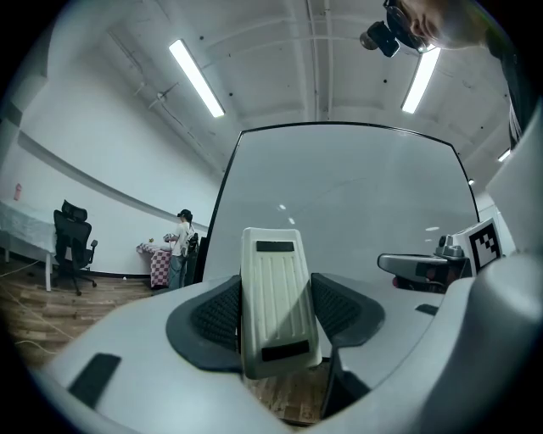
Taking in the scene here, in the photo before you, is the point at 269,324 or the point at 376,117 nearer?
the point at 269,324

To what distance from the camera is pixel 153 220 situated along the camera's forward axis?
2009mm

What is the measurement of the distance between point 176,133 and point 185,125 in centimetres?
32.6

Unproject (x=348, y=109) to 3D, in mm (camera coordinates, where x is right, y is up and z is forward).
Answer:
(1453, 2027, 1828)

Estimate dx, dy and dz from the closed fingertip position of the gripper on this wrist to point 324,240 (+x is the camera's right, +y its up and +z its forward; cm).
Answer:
(14.4, -2.1, 24.7)

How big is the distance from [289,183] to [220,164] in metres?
3.885

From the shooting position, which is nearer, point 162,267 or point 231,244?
point 231,244

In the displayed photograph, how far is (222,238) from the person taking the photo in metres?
0.454

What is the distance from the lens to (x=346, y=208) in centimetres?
36.6

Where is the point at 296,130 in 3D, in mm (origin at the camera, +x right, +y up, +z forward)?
(112, 400, 532)

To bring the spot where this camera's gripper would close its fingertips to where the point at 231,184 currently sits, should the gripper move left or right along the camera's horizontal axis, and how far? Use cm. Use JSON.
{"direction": "left", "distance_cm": 18.6}

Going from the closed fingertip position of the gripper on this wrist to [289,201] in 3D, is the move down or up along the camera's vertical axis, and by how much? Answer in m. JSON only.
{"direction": "up", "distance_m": 0.099}

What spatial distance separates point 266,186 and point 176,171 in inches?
117.81

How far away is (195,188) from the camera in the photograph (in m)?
3.030

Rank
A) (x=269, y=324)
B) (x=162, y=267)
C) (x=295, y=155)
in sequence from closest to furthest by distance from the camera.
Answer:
(x=269, y=324), (x=295, y=155), (x=162, y=267)

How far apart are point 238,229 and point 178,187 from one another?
2966 mm

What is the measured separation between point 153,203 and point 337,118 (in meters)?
4.030

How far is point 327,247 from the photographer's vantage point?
0.348 metres

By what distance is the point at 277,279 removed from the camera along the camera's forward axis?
87 mm

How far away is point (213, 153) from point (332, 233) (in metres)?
3.797

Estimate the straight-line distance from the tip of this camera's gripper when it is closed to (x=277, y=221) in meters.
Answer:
0.307

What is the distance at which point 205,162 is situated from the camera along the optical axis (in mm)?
3259

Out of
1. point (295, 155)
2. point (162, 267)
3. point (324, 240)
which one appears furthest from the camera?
point (162, 267)

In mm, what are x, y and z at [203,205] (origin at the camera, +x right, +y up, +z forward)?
(-1957, 264, 3345)

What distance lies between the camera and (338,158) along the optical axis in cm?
43.0

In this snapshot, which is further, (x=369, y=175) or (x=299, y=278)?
(x=369, y=175)

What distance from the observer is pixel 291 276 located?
89 millimetres
